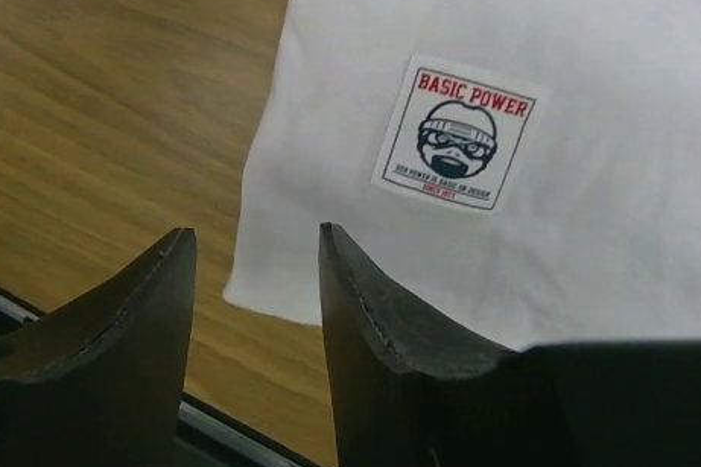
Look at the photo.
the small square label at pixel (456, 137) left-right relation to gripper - right
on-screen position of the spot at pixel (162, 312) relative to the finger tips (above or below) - below
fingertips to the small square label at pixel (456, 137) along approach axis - 1.5in
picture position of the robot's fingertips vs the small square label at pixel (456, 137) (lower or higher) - lower
